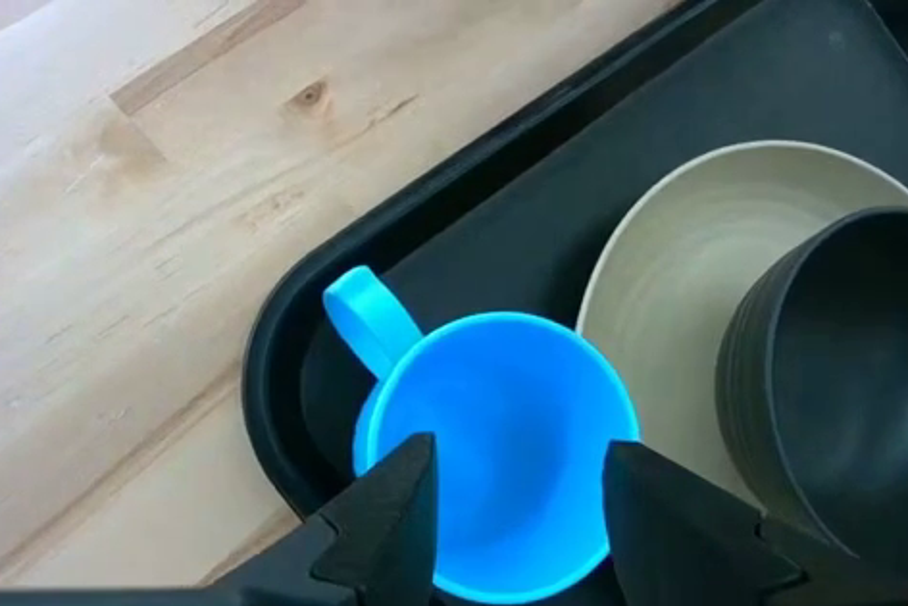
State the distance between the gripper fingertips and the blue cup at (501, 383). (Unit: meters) 0.144m.
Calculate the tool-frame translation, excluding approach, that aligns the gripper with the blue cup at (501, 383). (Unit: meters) Right: 0.004m / down: 0.042m.
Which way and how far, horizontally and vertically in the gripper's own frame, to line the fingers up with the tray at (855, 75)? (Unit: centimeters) Right: 22.8cm / up: 8.7cm.
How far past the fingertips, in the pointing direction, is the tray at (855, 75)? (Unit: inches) 12.5in.
